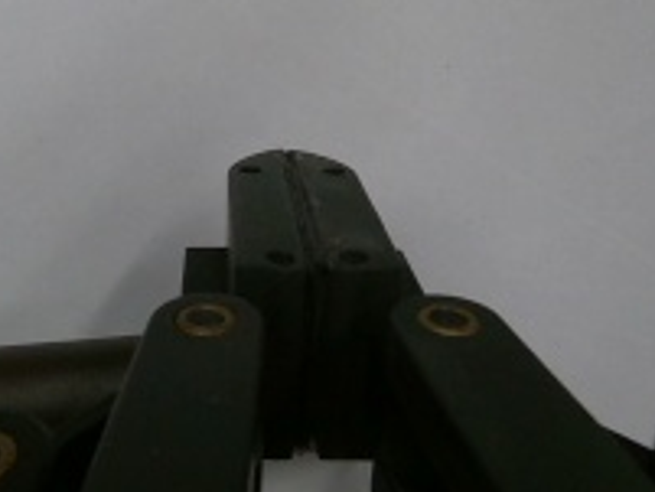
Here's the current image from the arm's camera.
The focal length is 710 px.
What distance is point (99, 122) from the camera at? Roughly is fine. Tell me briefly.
Roughly 128 mm from the viewpoint.
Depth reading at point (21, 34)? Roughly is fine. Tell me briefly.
Depth: 131 mm.
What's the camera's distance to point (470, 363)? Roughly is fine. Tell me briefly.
I'd say 70 mm.
